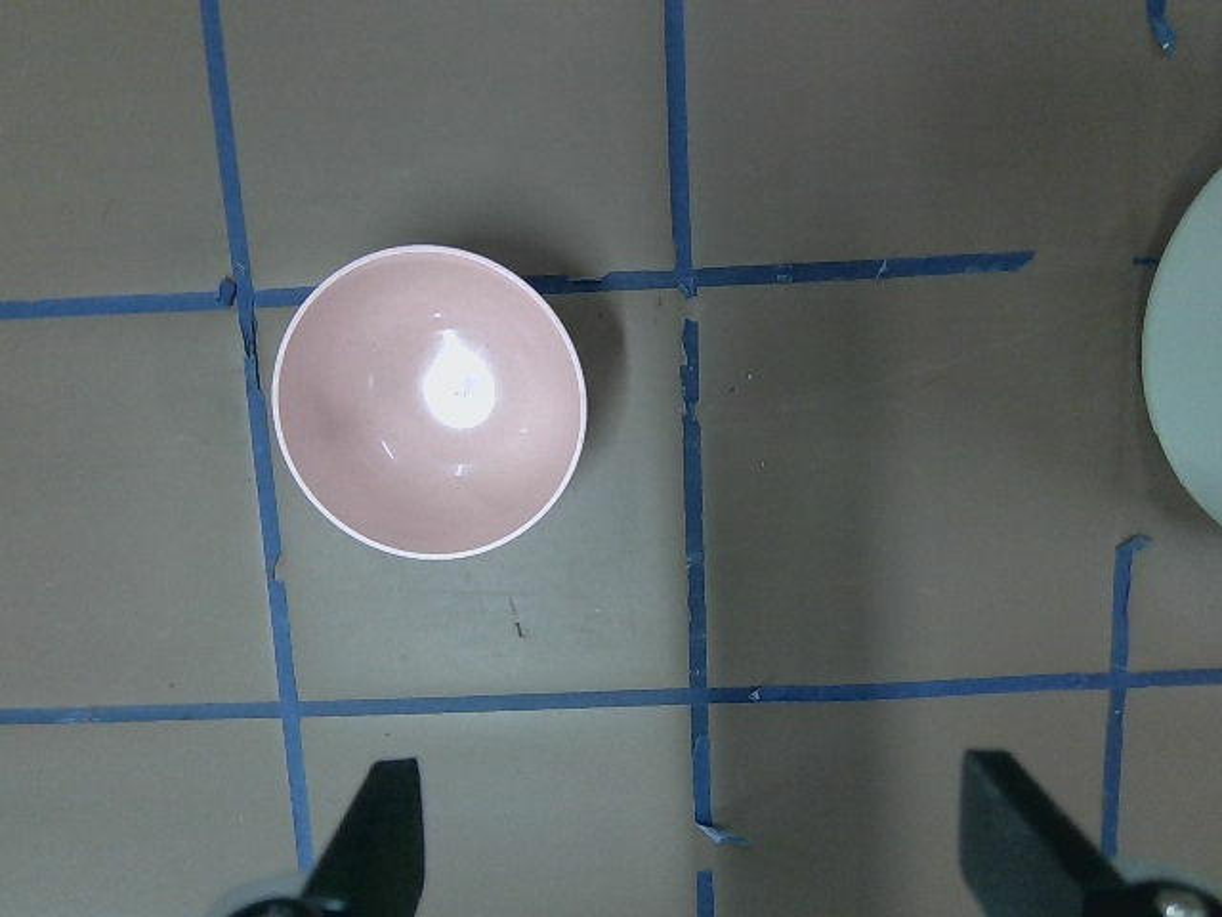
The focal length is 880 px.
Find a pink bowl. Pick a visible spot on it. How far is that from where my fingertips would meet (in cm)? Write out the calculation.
Where the fingertips would meet: pixel (684, 778), depth ≈ 16.0 cm
Pink bowl: pixel (430, 386), depth ≈ 47.9 cm
Forward = object depth - fingertip depth = 47.9 - 16.0 = 31.9 cm
Right of the fingertips ≈ -11.4 cm
Down from the fingertips ≈ -9.6 cm
Total distance = sqrt(forward^2 + right^2 + down^2) = sqrt(31.9^2 + (-11.4)^2 + (-9.6)^2) = 35.2 cm
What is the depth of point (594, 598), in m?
0.505
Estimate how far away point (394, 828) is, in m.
0.130
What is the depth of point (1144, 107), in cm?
45.3
